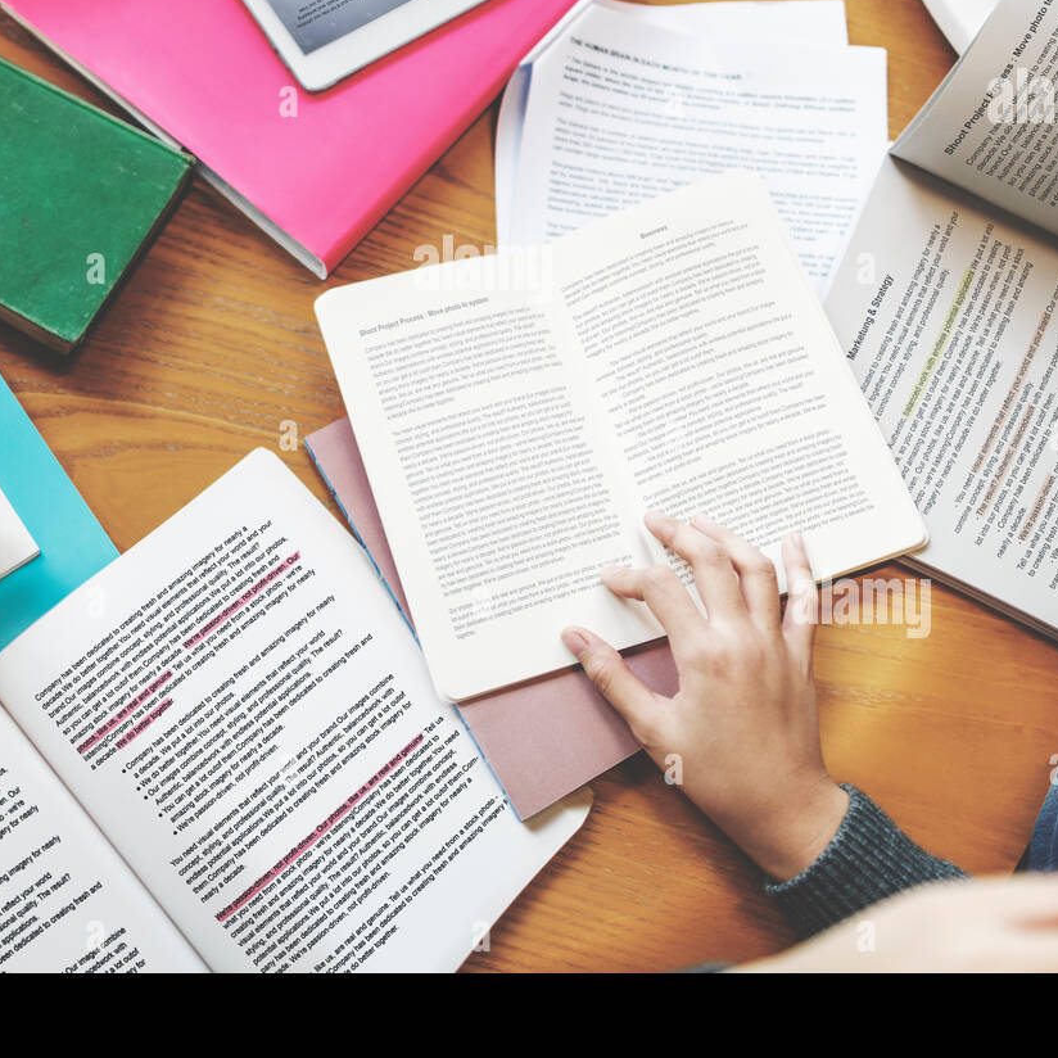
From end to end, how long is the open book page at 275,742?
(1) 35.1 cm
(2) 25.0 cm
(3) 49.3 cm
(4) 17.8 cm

(2)

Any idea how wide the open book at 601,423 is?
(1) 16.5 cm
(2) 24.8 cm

(2)

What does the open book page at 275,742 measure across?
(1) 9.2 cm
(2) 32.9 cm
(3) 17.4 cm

(3)

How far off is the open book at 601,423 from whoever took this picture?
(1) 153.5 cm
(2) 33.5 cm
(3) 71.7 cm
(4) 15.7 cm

(3)

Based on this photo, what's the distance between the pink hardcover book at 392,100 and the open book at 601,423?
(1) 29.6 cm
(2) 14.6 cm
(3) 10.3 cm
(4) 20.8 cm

(4)

